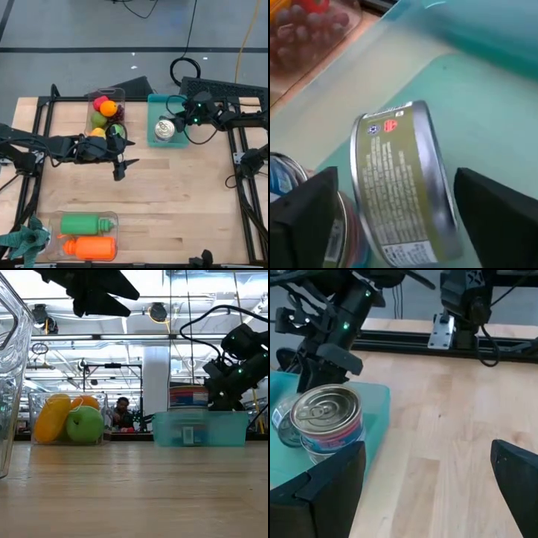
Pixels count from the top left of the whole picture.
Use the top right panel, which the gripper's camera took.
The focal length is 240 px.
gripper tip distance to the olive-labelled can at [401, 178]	14 mm.
